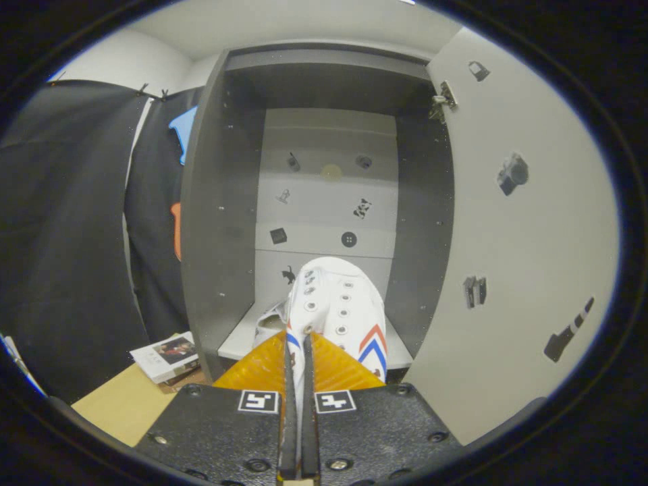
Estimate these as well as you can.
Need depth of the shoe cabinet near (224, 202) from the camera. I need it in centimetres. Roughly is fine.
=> about 34 centimetres
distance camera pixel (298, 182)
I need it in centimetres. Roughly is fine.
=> about 50 centimetres
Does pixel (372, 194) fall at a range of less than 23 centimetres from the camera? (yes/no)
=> no
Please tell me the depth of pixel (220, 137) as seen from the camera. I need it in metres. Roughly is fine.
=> about 0.29 metres
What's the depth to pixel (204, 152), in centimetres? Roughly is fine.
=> about 25 centimetres
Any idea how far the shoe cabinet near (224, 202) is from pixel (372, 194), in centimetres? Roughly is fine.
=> about 34 centimetres
